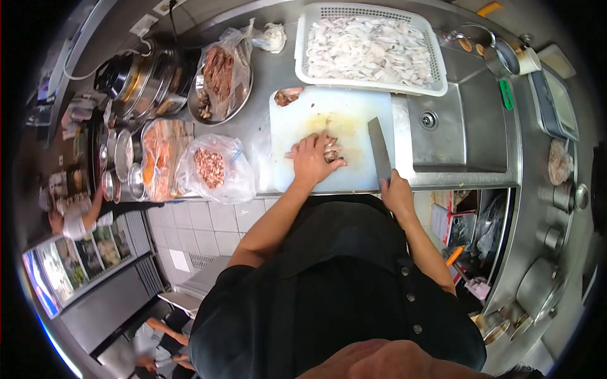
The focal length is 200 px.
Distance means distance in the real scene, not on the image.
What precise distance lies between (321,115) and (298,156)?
159mm

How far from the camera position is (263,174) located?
674 millimetres

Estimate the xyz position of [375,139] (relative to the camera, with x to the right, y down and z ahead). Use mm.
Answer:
(191, -154, 538)

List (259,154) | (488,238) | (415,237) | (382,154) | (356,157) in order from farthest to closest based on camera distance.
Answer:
(488,238) > (259,154) > (356,157) > (382,154) > (415,237)

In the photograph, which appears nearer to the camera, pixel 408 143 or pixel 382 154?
pixel 382 154

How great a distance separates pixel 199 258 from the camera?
1982 mm

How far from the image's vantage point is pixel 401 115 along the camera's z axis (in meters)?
0.566

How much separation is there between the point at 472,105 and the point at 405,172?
0.765m

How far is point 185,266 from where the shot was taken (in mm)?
2019

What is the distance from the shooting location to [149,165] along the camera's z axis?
568 mm

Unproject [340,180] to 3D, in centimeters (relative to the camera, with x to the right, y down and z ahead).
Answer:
(9.0, -3.4, 60.4)

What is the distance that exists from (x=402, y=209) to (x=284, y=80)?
1.934 feet

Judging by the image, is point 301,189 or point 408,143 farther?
point 408,143

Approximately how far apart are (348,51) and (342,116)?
0.219m

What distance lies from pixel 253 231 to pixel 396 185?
38.0cm

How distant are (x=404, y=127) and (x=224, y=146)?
0.595 metres

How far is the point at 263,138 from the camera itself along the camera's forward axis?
0.636 metres

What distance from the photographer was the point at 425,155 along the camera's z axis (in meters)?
0.906

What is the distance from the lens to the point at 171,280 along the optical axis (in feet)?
7.294

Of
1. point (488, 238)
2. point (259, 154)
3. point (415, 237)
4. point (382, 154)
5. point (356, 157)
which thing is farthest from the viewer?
point (488, 238)

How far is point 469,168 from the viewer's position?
87.1 cm

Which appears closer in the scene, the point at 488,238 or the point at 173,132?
the point at 173,132

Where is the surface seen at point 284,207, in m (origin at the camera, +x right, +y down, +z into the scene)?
(-0.067, 0.040, 0.491)
